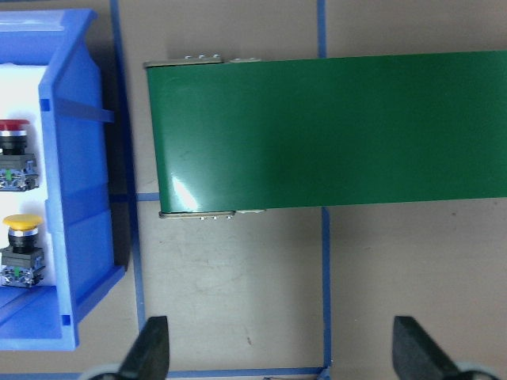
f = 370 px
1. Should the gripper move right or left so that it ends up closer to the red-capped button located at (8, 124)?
Left.
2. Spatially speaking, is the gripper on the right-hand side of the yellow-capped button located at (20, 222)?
Yes.
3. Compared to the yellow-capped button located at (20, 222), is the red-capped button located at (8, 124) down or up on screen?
Up.
